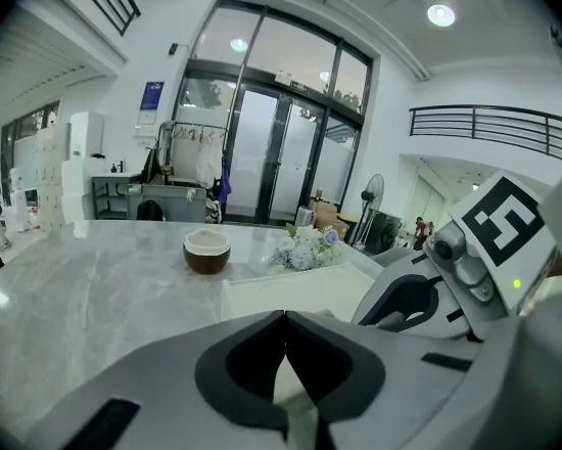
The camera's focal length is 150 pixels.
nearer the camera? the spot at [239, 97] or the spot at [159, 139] the spot at [159, 139]
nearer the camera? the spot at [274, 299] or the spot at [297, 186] the spot at [274, 299]
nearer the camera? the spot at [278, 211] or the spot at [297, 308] the spot at [297, 308]
